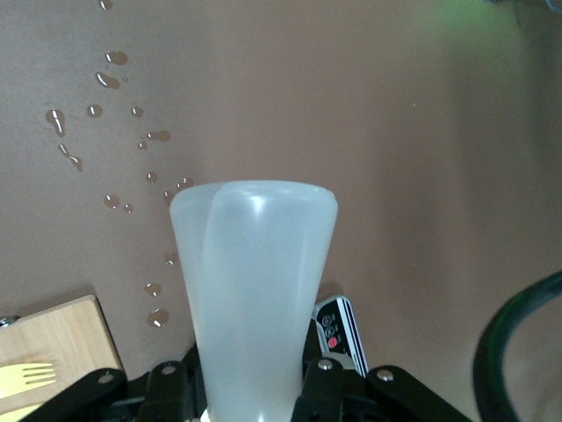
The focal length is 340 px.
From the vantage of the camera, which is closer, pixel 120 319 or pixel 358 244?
pixel 120 319

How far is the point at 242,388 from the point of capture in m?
0.116

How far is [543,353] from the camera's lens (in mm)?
629

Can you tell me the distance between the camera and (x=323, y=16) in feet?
1.318

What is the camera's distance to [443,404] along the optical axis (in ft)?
0.305

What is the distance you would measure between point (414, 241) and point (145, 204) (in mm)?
357

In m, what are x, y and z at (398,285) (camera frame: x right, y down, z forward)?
(0.161, 0.102, 0.474)

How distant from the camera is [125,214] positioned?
32.7 centimetres

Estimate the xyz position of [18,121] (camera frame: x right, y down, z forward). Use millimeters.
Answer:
(-227, -78, 289)

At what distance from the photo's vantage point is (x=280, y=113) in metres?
0.386

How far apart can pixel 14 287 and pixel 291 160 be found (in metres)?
0.293

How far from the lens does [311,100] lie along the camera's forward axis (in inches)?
15.79

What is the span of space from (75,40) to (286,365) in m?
0.333

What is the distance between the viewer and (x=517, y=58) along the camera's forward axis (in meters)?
0.550

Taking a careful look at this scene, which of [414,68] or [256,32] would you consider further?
[414,68]

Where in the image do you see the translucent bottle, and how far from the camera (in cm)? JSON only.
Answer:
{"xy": [255, 291], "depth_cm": 11.4}

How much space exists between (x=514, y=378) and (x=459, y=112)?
1.568 ft

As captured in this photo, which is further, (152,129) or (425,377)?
(425,377)
